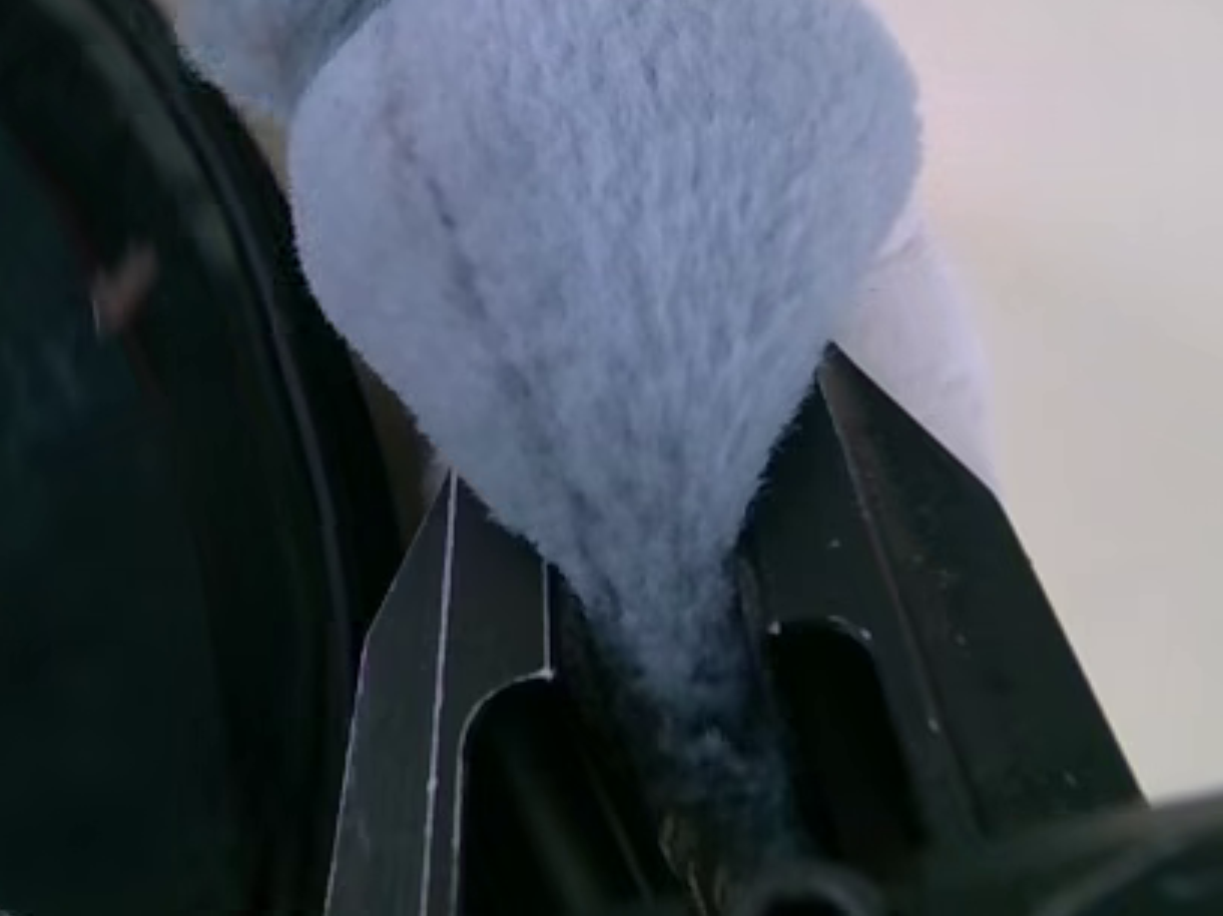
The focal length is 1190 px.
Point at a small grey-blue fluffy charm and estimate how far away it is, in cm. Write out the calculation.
Location: (611, 211)
Opposite edges: (397, 398), (900, 53)
Size in pixels = sqrt((900 - 397)**2 + (398 - 53)**2) = 610 px
Real size ~ 3.6 cm
Distance = focal length * real size / size in pixels = 1190 * 3.6 / 610 = 7.0 cm
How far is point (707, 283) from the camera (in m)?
0.065
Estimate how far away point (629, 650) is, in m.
0.065
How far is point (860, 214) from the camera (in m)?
0.068
